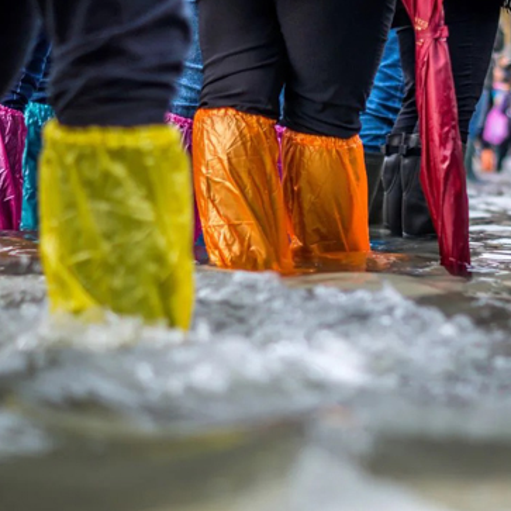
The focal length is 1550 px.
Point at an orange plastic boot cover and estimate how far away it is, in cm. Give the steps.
Pixel: (240, 190)
Endpoints: (223, 109), (255, 269)
Span in pixels = sqrt((255 - 223)**2 + (269 - 109)**2) = 163 px
Real span ~ 35.2 cm
Depth = focal length * real span / span in pixels = 1550 * 35.2 / 163 = 334.7 cm
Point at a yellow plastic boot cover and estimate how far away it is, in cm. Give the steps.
Pixel: (117, 223)
Endpoints: (97, 128), (137, 316)
Span in pixels = sqrt((137 - 97)**2 + (316 - 128)**2) = 192 px
Real span ~ 31.5 cm
Depth = focal length * real span / span in pixels = 1550 * 31.5 / 192 = 254.3 cm
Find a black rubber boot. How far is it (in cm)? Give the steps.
Pixel: (375, 186)
Endpoints: (372, 151), (376, 225)
Span in pixels = sqrt((376 - 372)**2 + (225 - 151)**2) = 74 px
Real span ~ 21.9 cm
Depth = focal length * real span / span in pixels = 1550 * 21.9 / 74 = 458.7 cm
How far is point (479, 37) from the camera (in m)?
4.233
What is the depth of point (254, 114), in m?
3.362
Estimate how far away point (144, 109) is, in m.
2.588
